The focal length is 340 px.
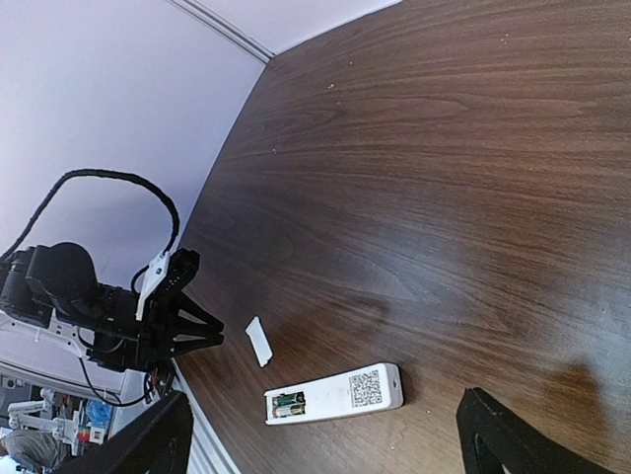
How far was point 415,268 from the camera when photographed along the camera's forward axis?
27.1cm

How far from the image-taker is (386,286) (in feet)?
0.936

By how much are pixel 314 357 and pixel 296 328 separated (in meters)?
0.044

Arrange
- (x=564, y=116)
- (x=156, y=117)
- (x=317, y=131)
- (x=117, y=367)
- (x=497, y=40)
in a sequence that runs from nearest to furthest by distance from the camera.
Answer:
(x=564, y=116) → (x=497, y=40) → (x=317, y=131) → (x=117, y=367) → (x=156, y=117)

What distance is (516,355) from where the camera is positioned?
0.185 meters

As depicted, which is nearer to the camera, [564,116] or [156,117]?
[564,116]

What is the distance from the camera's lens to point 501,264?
0.217 meters

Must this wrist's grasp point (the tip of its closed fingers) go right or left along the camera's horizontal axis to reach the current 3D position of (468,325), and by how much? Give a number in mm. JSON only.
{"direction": "right", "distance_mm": 105}

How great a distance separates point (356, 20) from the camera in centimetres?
53.7

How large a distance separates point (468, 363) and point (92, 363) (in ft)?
2.888

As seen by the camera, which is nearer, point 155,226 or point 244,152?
point 244,152

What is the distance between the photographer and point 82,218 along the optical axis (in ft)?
2.079

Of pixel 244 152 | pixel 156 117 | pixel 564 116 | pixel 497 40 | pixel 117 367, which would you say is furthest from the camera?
pixel 156 117

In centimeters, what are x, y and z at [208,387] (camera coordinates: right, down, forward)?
(-16.1, 22.0, 43.1)

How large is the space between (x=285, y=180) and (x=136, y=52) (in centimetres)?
54.5

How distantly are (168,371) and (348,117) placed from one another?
517 millimetres

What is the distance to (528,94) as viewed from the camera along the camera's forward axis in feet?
0.784

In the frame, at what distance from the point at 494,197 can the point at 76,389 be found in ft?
3.204

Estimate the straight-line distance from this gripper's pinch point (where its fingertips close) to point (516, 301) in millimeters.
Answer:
171

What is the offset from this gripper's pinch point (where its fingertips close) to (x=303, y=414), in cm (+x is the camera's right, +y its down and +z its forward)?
(-1.7, 10.6, 17.8)

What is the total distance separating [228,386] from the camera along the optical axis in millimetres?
398

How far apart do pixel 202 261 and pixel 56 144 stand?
0.447 m

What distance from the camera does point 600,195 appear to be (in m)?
0.174

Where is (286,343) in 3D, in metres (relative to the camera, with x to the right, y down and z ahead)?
(-0.037, 0.117, 0.350)

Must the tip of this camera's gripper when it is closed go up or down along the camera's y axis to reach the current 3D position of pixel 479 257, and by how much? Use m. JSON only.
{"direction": "up", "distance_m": 0.038}

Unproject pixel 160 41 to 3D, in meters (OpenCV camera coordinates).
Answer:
(-0.389, -0.469, 0.656)
